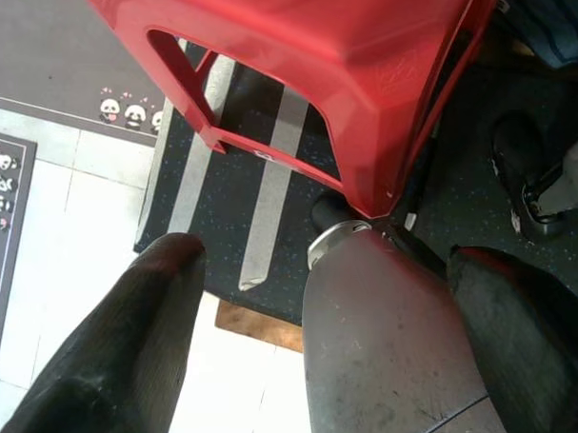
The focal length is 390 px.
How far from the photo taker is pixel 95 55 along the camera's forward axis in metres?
0.797

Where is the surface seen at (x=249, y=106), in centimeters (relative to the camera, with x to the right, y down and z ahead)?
(-6.5, -18.0, 63.3)

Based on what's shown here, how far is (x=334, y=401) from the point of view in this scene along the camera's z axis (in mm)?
120

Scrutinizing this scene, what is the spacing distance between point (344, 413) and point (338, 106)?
0.582 ft

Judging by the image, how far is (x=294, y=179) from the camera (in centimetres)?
63.1

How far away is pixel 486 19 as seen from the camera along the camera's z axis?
462 millimetres

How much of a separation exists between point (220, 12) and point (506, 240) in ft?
1.863

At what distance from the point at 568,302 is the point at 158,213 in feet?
2.179

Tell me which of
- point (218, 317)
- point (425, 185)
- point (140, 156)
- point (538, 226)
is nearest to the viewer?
point (538, 226)

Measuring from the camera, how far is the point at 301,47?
190 millimetres

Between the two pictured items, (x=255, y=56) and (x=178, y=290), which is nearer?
(x=178, y=290)

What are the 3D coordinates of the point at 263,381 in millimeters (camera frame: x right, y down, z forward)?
(-50, 320, 754)

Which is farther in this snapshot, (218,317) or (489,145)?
(218,317)

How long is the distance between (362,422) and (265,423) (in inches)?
29.36

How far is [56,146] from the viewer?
832mm

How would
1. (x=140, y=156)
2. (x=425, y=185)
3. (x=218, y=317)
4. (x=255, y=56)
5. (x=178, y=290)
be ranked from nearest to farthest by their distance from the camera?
(x=178, y=290)
(x=255, y=56)
(x=425, y=185)
(x=218, y=317)
(x=140, y=156)

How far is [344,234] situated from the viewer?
29.3cm

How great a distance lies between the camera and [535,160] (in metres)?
0.535

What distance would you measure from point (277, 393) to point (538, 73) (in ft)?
2.331

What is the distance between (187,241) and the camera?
9.1cm

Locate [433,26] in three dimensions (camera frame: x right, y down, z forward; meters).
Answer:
(0.068, -0.089, 0.180)

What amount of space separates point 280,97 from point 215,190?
18.7 centimetres

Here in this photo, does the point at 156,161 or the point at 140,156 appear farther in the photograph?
the point at 140,156
